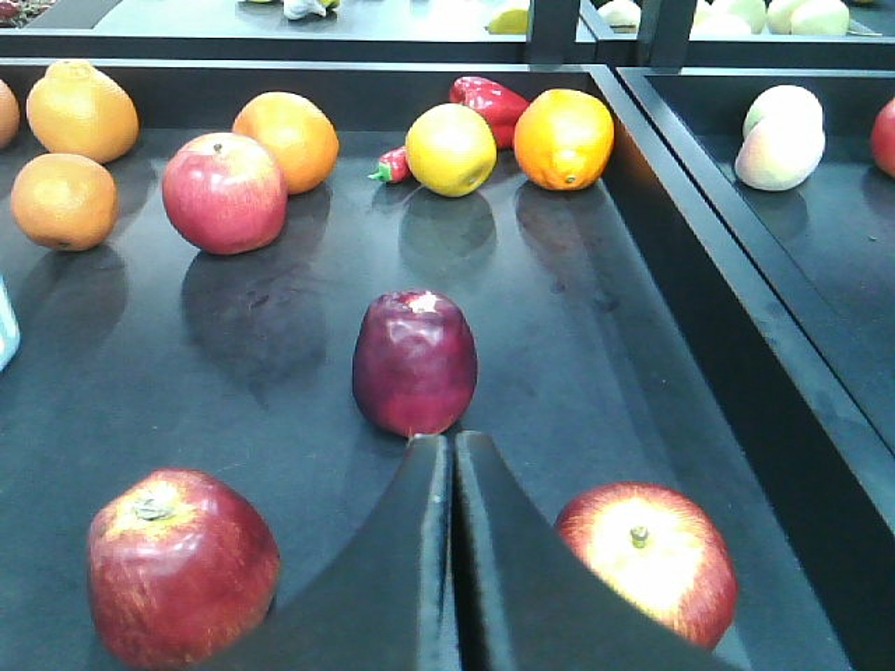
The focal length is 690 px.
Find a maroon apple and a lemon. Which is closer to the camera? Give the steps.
Maroon apple: at (414, 361), depth ~ 37.7 cm
Lemon: at (450, 148), depth ~ 62.2 cm
Comparison: 37.7 < 62.2
Closer: maroon apple
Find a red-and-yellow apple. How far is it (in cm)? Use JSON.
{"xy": [648, 561], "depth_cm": 27.5}
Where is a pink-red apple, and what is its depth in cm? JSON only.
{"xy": [224, 193], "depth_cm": 52.9}
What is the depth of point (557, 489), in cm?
39.6
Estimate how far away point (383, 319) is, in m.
0.386
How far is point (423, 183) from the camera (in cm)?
66.1
